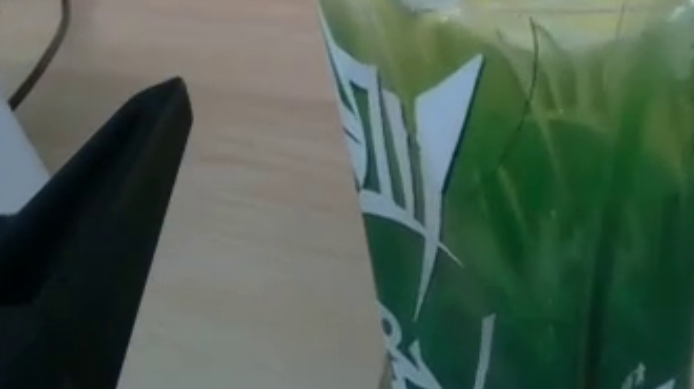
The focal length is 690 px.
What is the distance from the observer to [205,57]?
0.384 m

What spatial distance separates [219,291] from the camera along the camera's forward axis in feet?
0.803

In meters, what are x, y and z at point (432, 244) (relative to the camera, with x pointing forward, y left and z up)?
(0.099, -0.012, -0.007)

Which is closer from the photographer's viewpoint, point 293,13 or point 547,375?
point 547,375

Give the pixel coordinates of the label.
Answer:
(552, 232)

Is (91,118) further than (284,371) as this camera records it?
Yes

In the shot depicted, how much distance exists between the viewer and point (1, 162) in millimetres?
267

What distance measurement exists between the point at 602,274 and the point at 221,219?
19.7 cm

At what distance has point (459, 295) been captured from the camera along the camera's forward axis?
0.104 meters

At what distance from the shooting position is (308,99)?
338 millimetres

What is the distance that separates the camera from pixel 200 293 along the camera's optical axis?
0.804 feet

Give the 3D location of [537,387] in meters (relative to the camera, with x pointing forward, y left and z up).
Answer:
(0.113, -0.031, -0.031)

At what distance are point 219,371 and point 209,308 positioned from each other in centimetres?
2.7

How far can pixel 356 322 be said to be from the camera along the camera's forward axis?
0.225 meters

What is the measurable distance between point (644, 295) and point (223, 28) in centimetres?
34.9

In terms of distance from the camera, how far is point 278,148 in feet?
1.008

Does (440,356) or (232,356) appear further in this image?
(232,356)

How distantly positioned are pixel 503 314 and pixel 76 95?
326 mm
